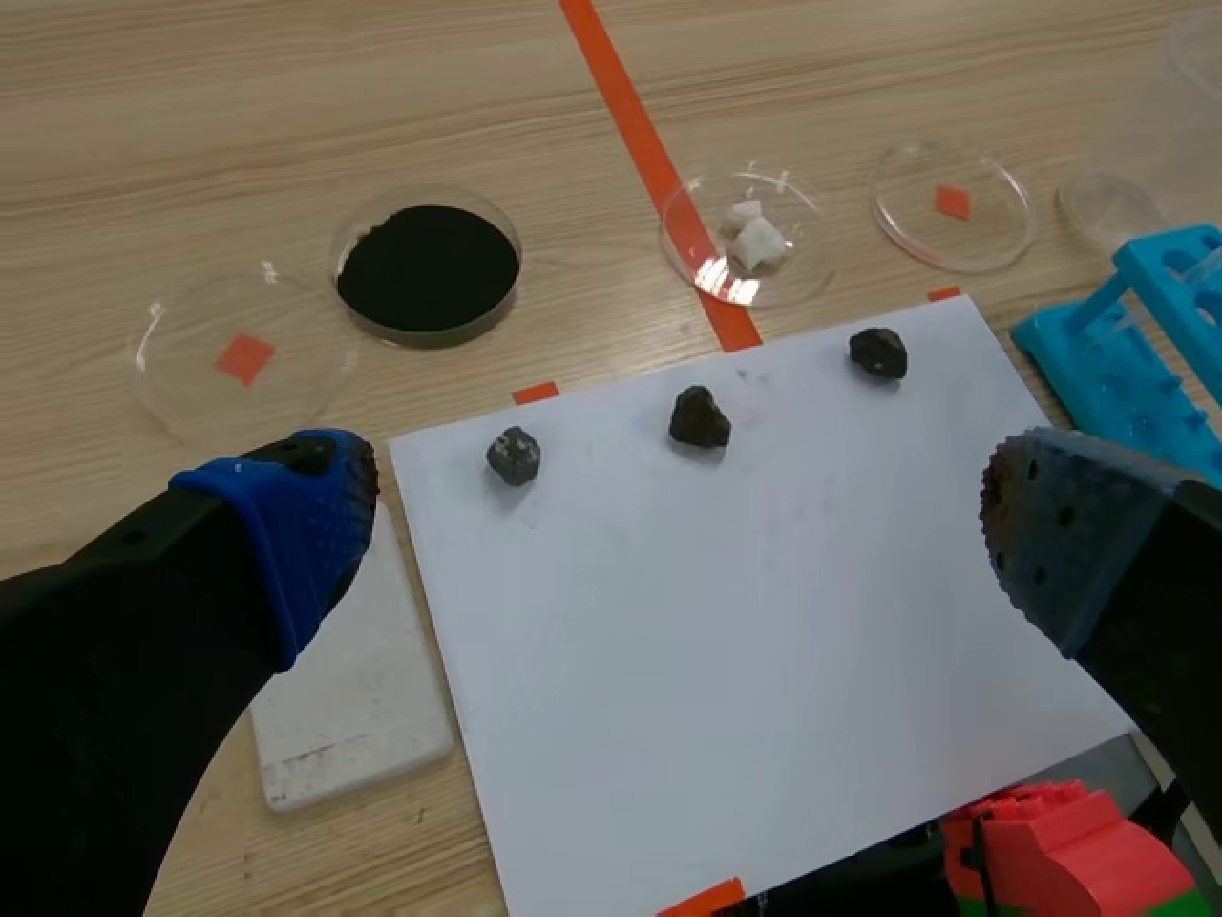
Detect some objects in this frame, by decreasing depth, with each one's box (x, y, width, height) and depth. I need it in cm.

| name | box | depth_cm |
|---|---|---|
| red plastic object | [936, 185, 36, 37] | 41.6 |
| clear petri dish | [871, 139, 166, 134] | 41.4 |
| clear petri dish | [661, 162, 173, 146] | 38.5 |
| white stone | [724, 199, 40, 38] | 38.0 |
| clear plastic beaker | [1060, 8, 162, 244] | 37.4 |
| white stone | [727, 216, 60, 57] | 37.0 |
| petri dish with black powder | [330, 185, 191, 161] | 35.5 |
| dark rock | [850, 329, 57, 51] | 34.5 |
| red plastic object | [512, 382, 47, 23] | 33.7 |
| red plastic object | [216, 332, 59, 56] | 33.0 |
| clear petri dish | [128, 262, 231, 187] | 32.9 |
| dark rock | [670, 386, 61, 63] | 31.9 |
| dark rock | [487, 426, 53, 61] | 29.7 |
| white paper sheet | [391, 298, 737, 619] | 29.7 |
| red plastic object | [941, 781, 254, 136] | 24.1 |

